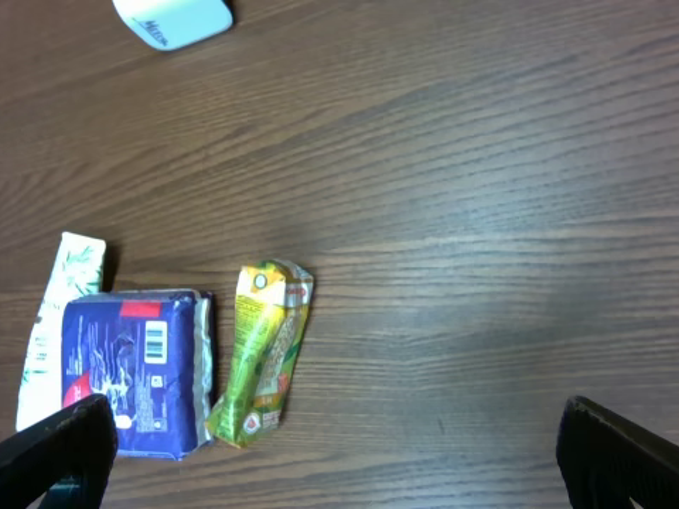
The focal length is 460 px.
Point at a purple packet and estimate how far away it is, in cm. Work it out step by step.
Location: (135, 332)
Edges: (135, 291), (135, 455)
Apparent span = 455 - 291 = 164 px
Actual span: about 13.3 cm
Distance = focal length * actual span / apparent span = 460 * 13.3 / 164 = 37.3 cm
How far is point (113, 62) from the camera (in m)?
0.466
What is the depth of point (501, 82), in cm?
34.6
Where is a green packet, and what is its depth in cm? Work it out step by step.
Location: (273, 283)
Edges: (239, 446), (281, 260)
Apparent span = sqrt((281 - 239)^2 + (446 - 260)^2) = 191 px
Actual span: about 14.4 cm
Distance = focal length * actual span / apparent span = 460 * 14.4 / 191 = 34.7 cm
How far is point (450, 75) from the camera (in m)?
0.358
